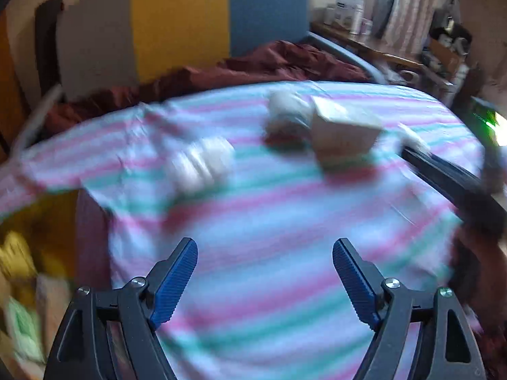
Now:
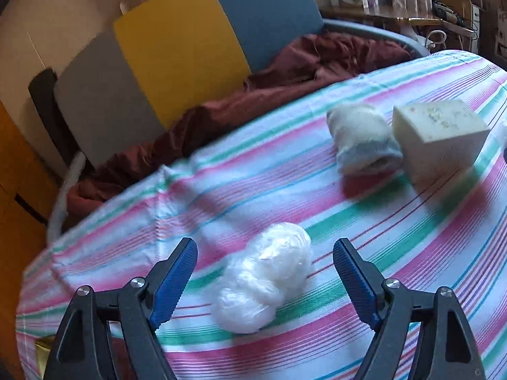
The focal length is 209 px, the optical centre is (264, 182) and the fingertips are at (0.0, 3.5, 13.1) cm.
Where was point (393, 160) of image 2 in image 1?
[302, 129]
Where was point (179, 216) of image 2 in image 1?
[149, 135]
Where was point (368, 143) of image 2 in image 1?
[285, 113]
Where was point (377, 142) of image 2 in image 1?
[292, 114]
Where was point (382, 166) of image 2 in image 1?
[293, 131]
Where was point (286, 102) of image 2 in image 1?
[246, 84]
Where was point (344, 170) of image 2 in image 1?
[266, 125]
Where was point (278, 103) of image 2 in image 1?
[240, 82]
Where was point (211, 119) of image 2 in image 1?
[189, 80]
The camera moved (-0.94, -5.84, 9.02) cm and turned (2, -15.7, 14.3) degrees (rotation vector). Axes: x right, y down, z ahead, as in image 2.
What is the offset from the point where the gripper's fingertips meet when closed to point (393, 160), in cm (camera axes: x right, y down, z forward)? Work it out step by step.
Match in image 1: (302, 129)
Lens distortion: too large to triangulate
Depth by eye: about 14.5 cm
Right of the camera: about 10.4 cm
Down from the camera: about -1.8 cm
Offset = (right, down, depth) - fingertips = (10.4, -1.8, 14.5) - (0.0, 3.5, 13.1) = (10.4, -5.3, 1.4) cm
Would closing now pinch that exact spot? no
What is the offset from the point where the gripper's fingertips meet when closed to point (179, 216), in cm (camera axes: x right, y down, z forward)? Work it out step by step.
Match in image 1: (149, 135)
Lens distortion: too large to triangulate
Depth by eye: about 19.8 cm
Right of the camera: about -8.6 cm
Down from the camera: about 3.5 cm
Offset = (right, down, depth) - fingertips = (-8.6, 3.5, 19.8) - (0.0, 3.5, 13.1) = (-8.6, 0.0, 6.7) cm
Would closing now pinch that exact spot? no
